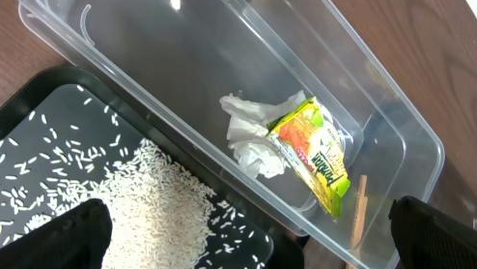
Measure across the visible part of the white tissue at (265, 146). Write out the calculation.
Physical span ≈ 6.5 cm
Endpoints: (263, 104), (267, 177)
Span in pixels = sqrt((267 - 263)^2 + (177 - 104)^2) = 73 px
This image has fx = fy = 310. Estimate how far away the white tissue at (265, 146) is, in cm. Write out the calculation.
Depth = focal length * physical span / span in pixels = 310 * 6.5 / 73 = 27.6 cm
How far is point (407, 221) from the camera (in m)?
0.09
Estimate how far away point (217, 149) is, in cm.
27.4
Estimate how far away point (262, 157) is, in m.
0.26
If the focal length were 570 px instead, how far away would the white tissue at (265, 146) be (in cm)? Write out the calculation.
Depth = focal length * physical span / span in pixels = 570 * 6.5 / 73 = 50.8 cm
